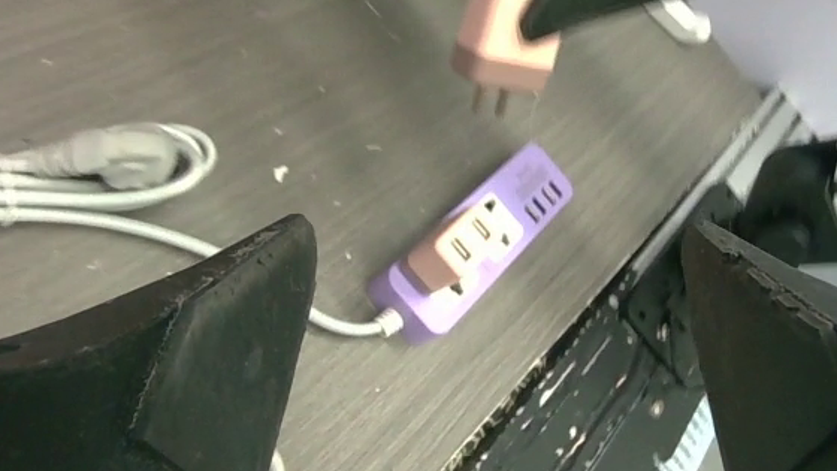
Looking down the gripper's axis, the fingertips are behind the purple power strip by seven inches.
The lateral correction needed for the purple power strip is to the right.
